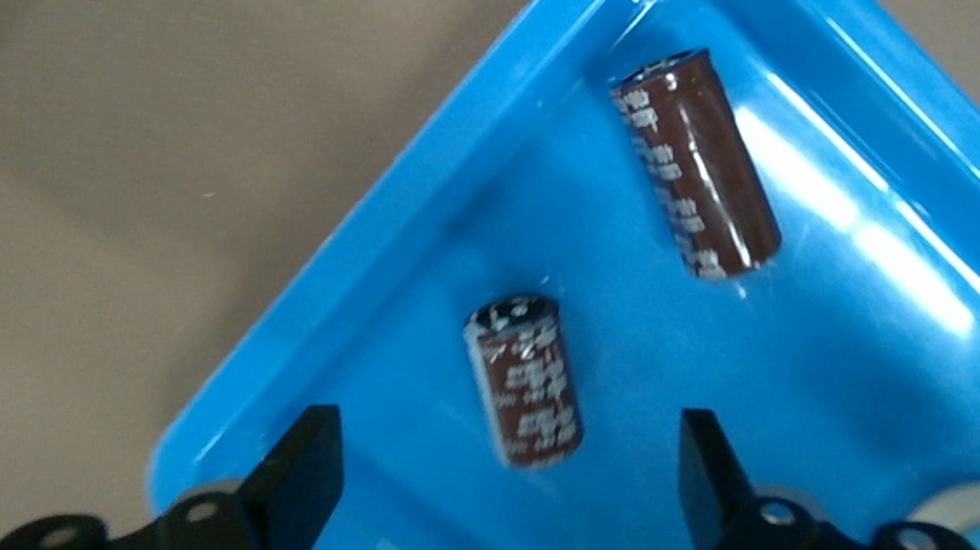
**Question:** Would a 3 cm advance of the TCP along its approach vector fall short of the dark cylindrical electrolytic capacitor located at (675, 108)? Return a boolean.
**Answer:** False

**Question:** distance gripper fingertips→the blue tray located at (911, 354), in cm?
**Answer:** 14.3

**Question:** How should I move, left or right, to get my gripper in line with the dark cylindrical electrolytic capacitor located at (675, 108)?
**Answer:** right

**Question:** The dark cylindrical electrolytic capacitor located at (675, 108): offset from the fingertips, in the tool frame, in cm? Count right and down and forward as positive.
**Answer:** 4.3, -8.4, 1.9

